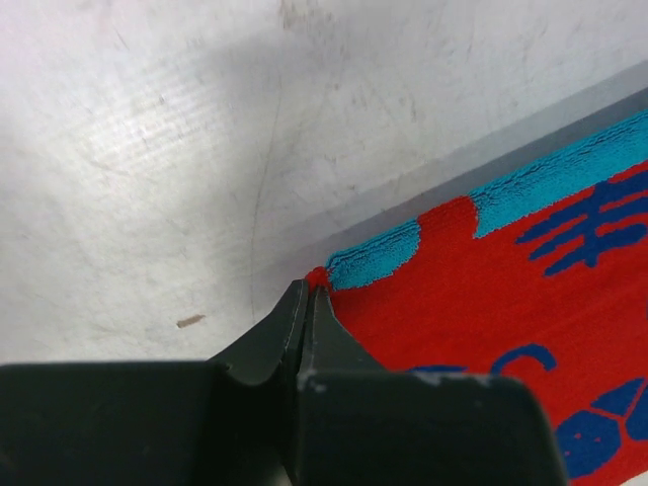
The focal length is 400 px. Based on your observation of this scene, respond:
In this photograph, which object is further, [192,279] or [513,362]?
[513,362]

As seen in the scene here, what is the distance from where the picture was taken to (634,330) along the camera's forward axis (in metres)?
0.209

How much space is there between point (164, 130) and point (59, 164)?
0.040 metres

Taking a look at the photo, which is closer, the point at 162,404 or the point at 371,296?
the point at 162,404

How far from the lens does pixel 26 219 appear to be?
14.8cm

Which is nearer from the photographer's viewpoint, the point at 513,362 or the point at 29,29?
the point at 29,29

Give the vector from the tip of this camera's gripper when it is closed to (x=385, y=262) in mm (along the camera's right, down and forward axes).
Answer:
(32, -11, 22)

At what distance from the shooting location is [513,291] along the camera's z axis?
0.617 feet

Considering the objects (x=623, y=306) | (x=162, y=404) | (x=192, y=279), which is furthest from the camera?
(x=623, y=306)

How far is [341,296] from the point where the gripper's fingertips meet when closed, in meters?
0.027

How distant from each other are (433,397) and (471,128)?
156 mm

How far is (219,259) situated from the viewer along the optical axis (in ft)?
0.545

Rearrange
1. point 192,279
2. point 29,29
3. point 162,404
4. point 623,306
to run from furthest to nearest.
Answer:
point 623,306 > point 192,279 > point 29,29 > point 162,404

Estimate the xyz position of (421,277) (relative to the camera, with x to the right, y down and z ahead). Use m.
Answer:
(0.044, 0.013, 0.177)

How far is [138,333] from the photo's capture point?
0.172 m

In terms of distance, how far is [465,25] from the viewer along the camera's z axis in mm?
151

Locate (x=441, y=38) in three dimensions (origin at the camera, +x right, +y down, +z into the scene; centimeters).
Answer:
(4.6, -8.0, 15.1)

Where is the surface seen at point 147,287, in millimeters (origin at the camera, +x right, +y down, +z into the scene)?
(-73, 16, 165)

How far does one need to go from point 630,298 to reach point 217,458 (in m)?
0.232

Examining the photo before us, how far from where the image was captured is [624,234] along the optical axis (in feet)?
0.607

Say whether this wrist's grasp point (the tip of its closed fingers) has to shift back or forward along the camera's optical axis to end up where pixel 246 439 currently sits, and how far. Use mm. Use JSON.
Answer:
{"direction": "back", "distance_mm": 96}

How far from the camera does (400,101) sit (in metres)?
0.157

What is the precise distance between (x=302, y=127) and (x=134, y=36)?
6.5cm

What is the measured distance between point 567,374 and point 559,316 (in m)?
0.040

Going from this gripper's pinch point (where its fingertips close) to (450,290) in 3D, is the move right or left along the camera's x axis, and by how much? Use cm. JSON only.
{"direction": "right", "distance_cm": 6.3}

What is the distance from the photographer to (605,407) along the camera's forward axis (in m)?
0.227

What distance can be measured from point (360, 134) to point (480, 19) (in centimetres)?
6.2
